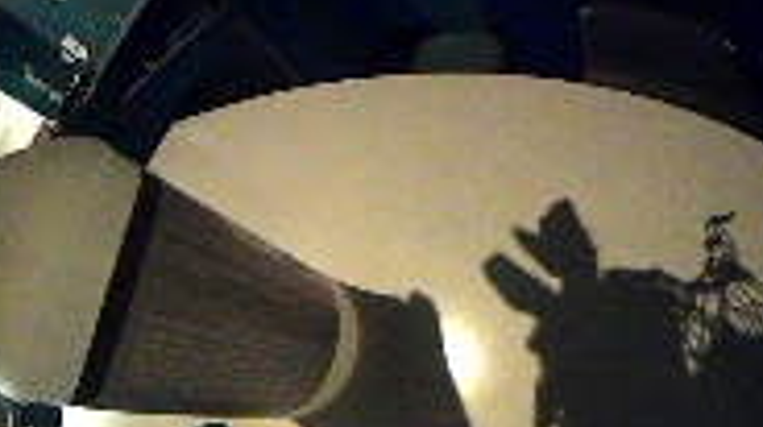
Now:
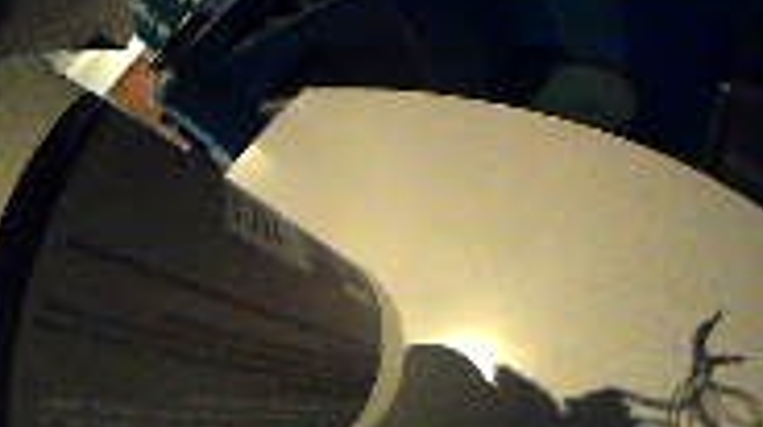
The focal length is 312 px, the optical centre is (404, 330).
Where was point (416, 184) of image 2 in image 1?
[240, 176]
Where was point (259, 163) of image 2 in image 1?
hidden
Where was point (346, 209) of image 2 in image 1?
hidden
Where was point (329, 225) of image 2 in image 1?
hidden
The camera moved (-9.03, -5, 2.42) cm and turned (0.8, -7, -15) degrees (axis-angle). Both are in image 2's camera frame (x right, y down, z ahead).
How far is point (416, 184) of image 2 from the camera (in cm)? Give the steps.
Match in image 1: (240, 176)
Lens distortion: too large to triangulate
Estimated depth ≈ 24.7 cm
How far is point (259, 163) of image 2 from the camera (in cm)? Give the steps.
Match in image 1: hidden, so can't triangulate
Estimated depth ≈ 42.1 cm
